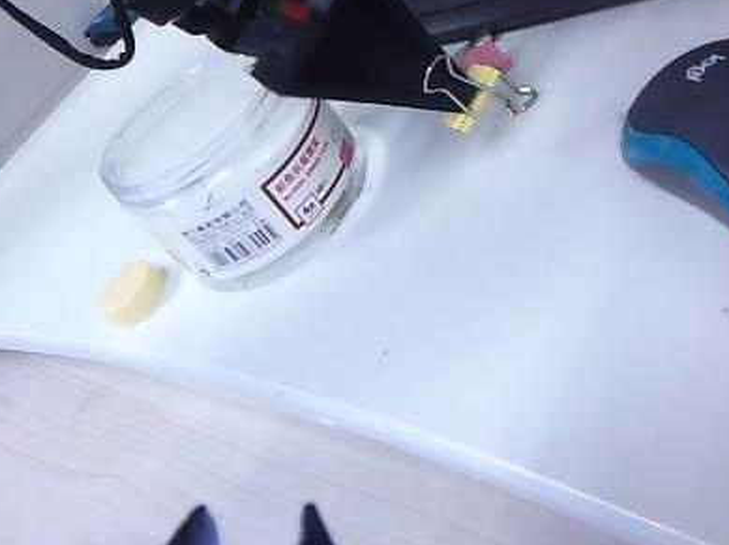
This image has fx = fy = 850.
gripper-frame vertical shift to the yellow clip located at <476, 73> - 5.5 centimetres down
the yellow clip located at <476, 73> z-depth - 33.2 centimetres
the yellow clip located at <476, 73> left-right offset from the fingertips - 5.7 centimetres right
